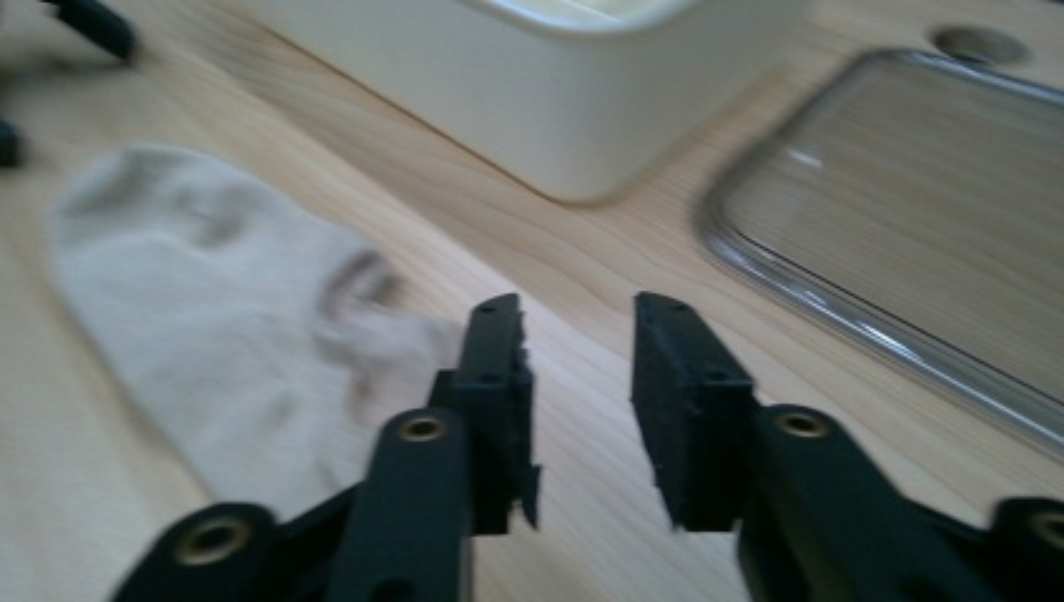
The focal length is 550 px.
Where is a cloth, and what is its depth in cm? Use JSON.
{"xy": [224, 289], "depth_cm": 20.2}
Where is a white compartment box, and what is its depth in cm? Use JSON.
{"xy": [565, 84], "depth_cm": 17.9}
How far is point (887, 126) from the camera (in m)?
0.253
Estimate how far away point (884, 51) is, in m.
0.291
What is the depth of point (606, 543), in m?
0.143
